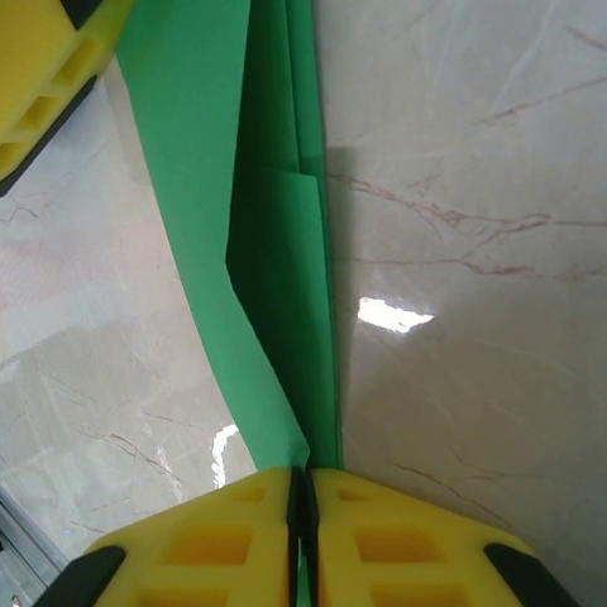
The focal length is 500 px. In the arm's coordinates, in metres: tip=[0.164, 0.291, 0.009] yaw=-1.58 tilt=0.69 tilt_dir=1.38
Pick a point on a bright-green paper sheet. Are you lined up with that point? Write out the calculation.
Bright-green paper sheet: pixel (219, 72)
Where the gripper would land if it went straight down: (311, 486)
Gap right in the image ≈ -0.016 m
Gap up in the image ≈ 0.073 m
Image right, in the arm's axes = (cos(yaw), sin(yaw)) = (cos(-1.58), sin(-1.58)) = (-0.009, -1.000)
Image up, in the arm's axes = (-sin(yaw), cos(yaw)) = (1.000, -0.009)
Move = gap right × image right + gap up × image up = -0.016 × (-0.009, -1.000) + 0.073 × (1.000, -0.009) = (0.073, 0.015) m
Target = tip + move = (0.164, 0.291) + (0.073, 0.015) = (0.237, 0.306) m
Length of the move = √(0.073² + 0.015²) = 0.075 m
Lined up (within 0.02 m)? 0.075 ≥ 0.02, so no
